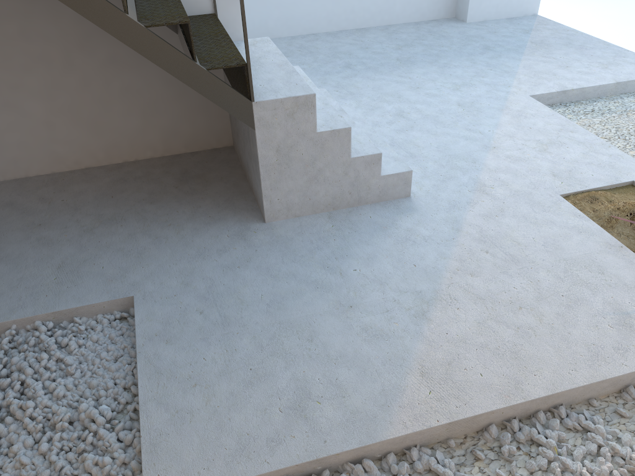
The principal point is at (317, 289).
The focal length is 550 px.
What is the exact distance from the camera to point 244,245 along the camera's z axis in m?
3.10

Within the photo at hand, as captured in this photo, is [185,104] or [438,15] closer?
[185,104]

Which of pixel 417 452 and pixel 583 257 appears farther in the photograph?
pixel 583 257

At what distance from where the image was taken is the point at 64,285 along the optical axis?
287 centimetres

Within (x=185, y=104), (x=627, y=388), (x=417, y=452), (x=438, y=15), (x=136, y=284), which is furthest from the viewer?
(x=438, y=15)

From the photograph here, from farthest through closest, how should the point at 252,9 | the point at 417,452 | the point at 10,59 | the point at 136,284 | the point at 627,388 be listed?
1. the point at 252,9
2. the point at 10,59
3. the point at 136,284
4. the point at 627,388
5. the point at 417,452

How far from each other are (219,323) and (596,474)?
169 centimetres

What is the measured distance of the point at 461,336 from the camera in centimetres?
248

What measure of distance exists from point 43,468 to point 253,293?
1191 millimetres

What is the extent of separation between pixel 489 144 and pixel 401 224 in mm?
1277

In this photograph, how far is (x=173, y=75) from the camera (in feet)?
8.59

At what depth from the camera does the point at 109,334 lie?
2.66 m

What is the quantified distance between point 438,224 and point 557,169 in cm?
110

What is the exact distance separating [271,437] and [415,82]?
4013 millimetres

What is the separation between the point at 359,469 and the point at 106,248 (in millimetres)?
1960

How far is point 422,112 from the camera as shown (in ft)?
14.7

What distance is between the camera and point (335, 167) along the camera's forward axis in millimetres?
3174

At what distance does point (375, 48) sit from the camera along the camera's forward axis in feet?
19.3

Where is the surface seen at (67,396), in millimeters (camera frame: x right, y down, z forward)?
(-1085, 466, 2379)

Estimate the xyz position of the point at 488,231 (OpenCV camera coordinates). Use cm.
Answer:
(97, -33, 312)

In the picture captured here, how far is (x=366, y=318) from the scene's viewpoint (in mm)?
2593

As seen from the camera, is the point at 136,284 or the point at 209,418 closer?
the point at 209,418

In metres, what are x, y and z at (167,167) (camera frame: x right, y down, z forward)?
(-1.07, -0.86, 3.88)
